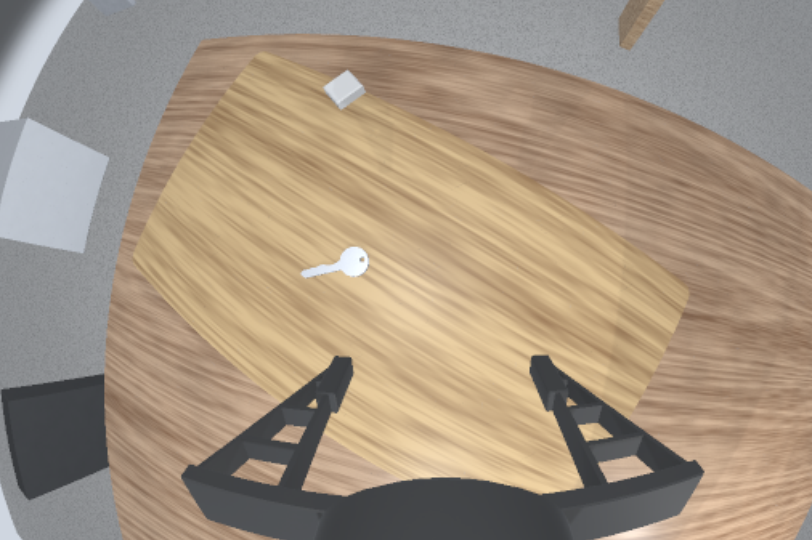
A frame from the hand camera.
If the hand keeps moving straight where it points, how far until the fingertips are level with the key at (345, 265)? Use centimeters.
Approx. 12.5cm
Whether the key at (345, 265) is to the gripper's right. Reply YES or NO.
NO
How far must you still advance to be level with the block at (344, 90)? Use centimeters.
Approx. 16.6cm
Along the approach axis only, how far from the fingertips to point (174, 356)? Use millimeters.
Approx. 102mm
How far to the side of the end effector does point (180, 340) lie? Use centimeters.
Left: 24.2cm
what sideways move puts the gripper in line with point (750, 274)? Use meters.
Right: 0.309m
